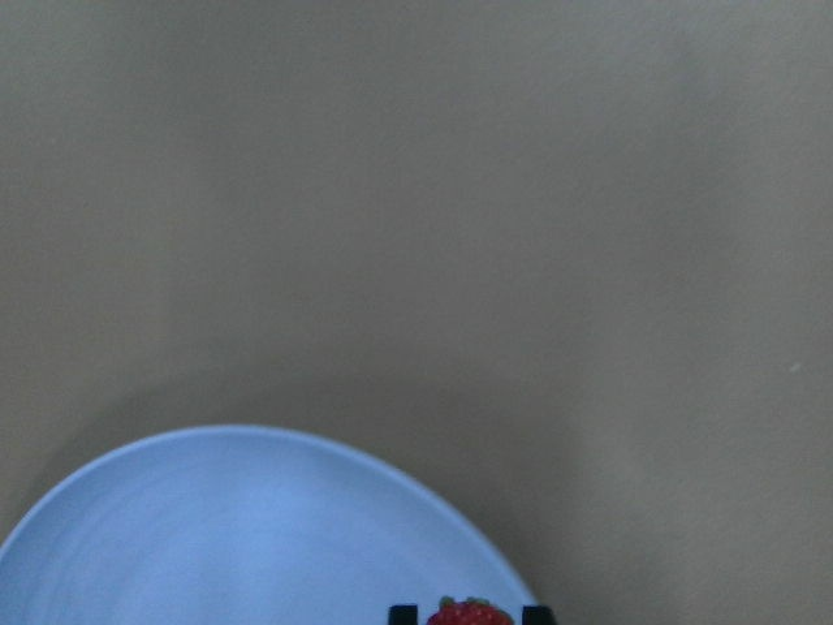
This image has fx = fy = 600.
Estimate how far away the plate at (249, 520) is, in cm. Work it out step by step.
Real size ≈ 16.8 cm
Opposite edges: (17, 525), (471, 525)
Size in the image = 471 - 17 = 454 px
Distance = focal length * real size / size in the image = 600 * 16.8 / 454 = 22.2 cm
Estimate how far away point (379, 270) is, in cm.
22.5
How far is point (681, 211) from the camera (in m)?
0.210
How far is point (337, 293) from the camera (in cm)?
22.8
